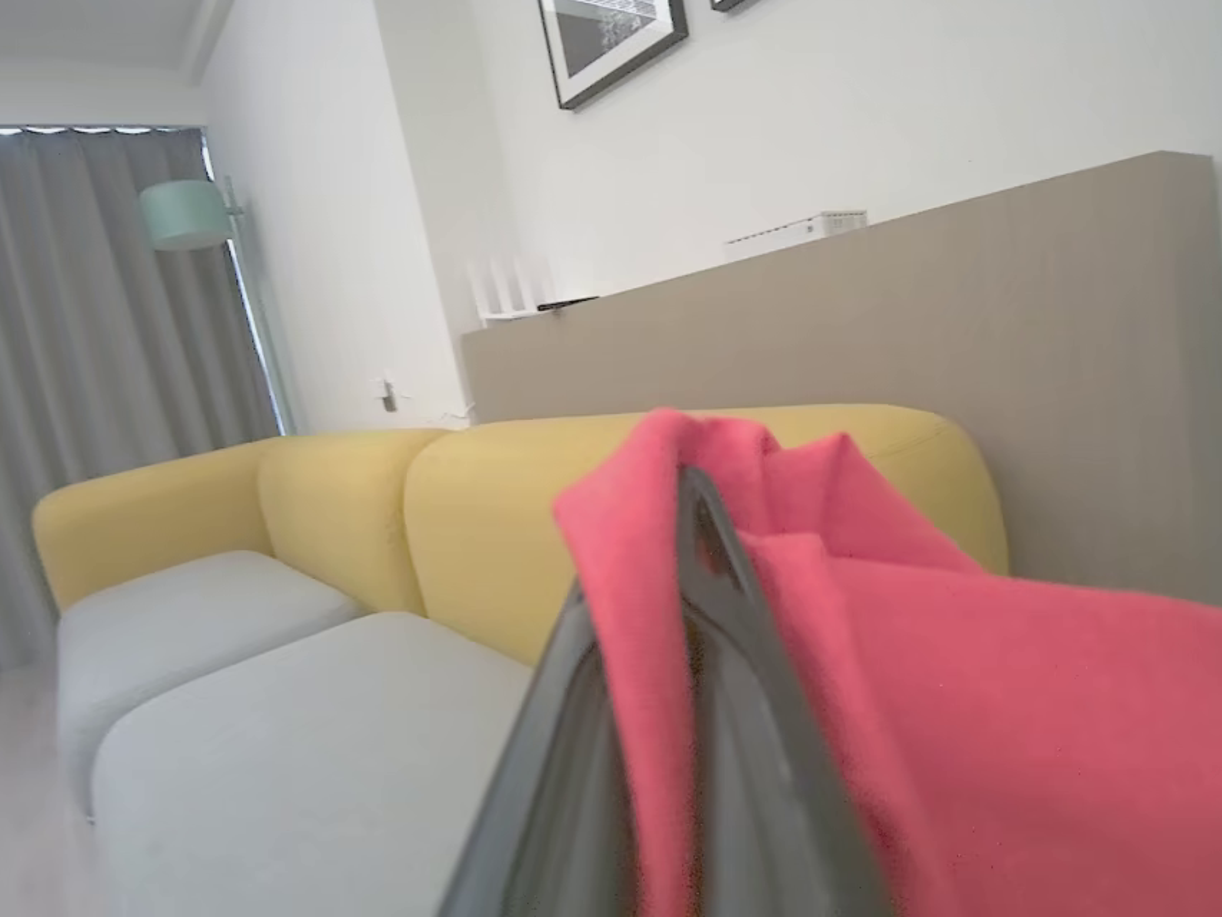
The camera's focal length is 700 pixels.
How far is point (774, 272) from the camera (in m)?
1.039
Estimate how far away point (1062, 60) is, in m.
0.935
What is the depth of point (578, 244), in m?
1.784
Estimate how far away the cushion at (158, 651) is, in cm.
164.9
